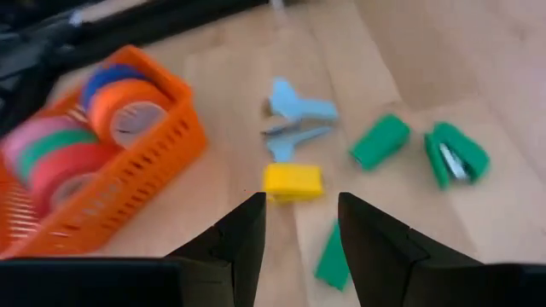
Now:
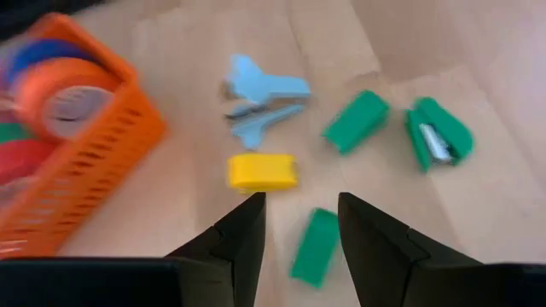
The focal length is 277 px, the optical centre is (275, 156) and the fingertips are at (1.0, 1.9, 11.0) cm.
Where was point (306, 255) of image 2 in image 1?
[330, 258]
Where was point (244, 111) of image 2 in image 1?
[278, 129]
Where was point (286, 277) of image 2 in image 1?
[311, 279]
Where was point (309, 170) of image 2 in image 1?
[335, 183]
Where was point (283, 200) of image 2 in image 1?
[310, 208]
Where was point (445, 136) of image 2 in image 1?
[461, 155]
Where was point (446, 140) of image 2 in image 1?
[462, 158]
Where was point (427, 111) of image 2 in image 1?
[444, 133]
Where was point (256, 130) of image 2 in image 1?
[288, 146]
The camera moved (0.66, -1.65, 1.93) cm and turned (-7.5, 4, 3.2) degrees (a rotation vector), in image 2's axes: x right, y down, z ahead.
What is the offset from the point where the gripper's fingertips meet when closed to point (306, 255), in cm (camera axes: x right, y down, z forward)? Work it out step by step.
Same point in image 1: (330, 258)
Lens distortion: small
Without the rotation = (330, 258) rotated by (7.5, -4, -3.2) degrees = (313, 215)
Disparity in y = 215 − 255 = -40 px
Pixels from centre = 215 − 156 = 59 px
Depth = (focal length × move down − pixels from centre × move ahead) / disparity = (277 × (-1.65) − 59 × 1.93) / (-40) = (-457.05 − 113.87) / (-40) = -570.92 / (-40) = 14.3 cm
Right of the camera = (x − centre x) × depth / focal length = (306 − 275) × 14.3 / 277 = 1.6 cm
Down from the camera = (y − centre y) × depth / focal length = (255 − 156) × 14.3 / 277 = 5.1 cm
From the fingertips = (right, down, depth) − fingertips = (1.6, 5.1, 14.3) − (1.0, 1.9, 11.0) = (0.6, 3.2, 3.3) cm
Between the fingers? no
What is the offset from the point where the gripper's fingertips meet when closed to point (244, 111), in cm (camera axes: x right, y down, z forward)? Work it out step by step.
Same point in image 1: (278, 129)
Lens distortion: small
Without the rotation = (278, 129) rotated by (7.5, -4, -3.2) degrees = (256, 92)
Disparity in y = 92 − 111 = -19 px
Pixels from centre = 92 − 156 = -64 px
Depth = (focal length × move down − pixels from centre × move ahead) / disparity = (277 × (-1.65) − (-64) × 1.93) / (-19) = (-457.05 − (-123.52)) / (-19) = -333.53 / (-19) = 17.6 cm
Right of the camera = (x − centre x) × depth / focal length = (244 − 275) × 17.6 / 277 = -2.0 cm
Down from the camera = (y − centre y) × depth / focal length = (111 − 156) × 17.6 / 277 = -2.9 cm
From the fingertips = (right, down, depth) − fingertips = (-2.0, -2.9, 17.6) − (1.0, 1.9, 11.0) = (-3.0, -4.8, 6.6) cm
Between the fingers? no
